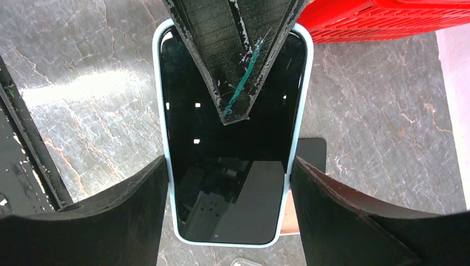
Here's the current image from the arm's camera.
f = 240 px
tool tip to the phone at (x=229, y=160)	1.0 cm
